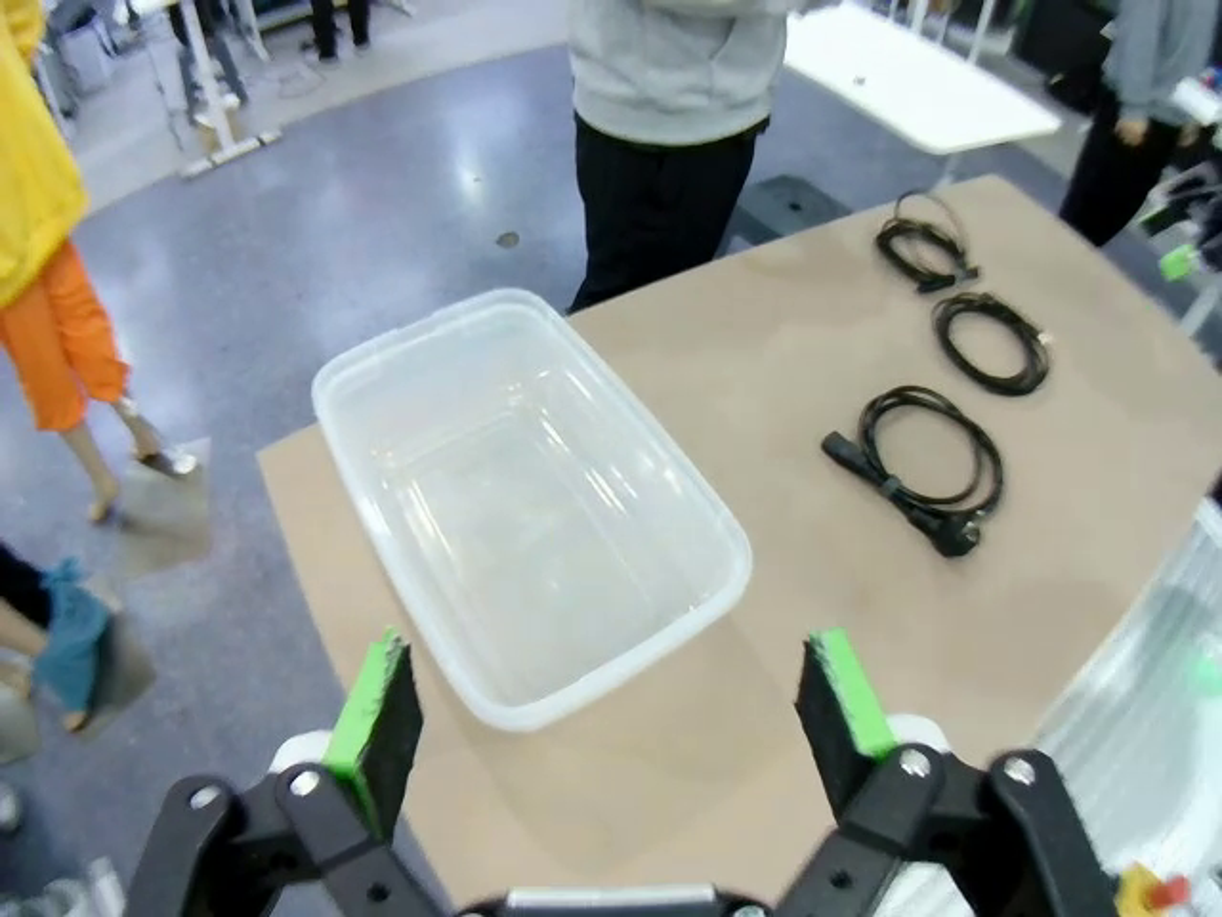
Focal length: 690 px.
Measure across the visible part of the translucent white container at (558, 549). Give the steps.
Actual span: about 21.4 cm
Opposite edges: (390, 577), (647, 412)
Span in the image = sqrt((647 - 390)^2 + (577 - 412)^2) = 305 px
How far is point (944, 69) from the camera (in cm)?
129.0
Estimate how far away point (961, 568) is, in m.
0.57
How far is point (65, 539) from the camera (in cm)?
151.2
